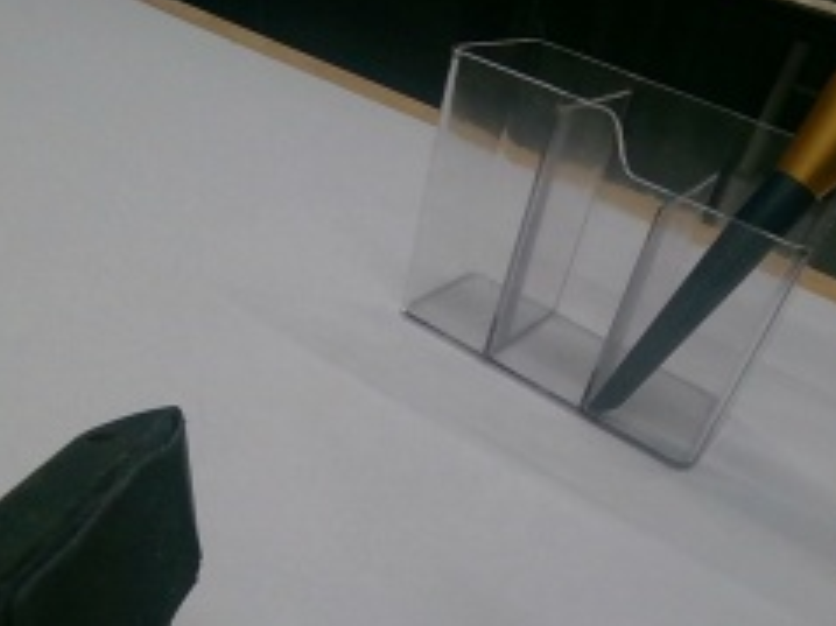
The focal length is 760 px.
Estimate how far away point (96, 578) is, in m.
0.069
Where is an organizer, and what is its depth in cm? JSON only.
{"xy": [596, 173], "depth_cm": 23.2}
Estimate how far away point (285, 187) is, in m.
0.374
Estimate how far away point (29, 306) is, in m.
0.254
